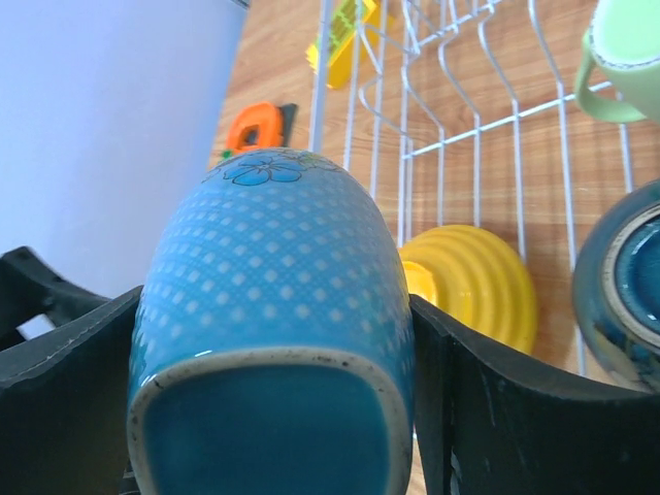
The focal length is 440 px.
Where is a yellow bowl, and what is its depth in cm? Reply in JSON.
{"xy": [465, 272], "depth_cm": 27.0}
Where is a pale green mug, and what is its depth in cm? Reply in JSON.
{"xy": [659, 43], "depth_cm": 15.8}
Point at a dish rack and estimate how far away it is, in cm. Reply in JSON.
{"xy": [474, 149], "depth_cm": 35.9}
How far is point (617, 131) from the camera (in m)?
0.280
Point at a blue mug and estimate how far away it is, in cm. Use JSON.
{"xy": [273, 358], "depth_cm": 7.8}
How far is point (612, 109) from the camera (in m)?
0.248
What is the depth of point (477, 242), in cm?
28.7
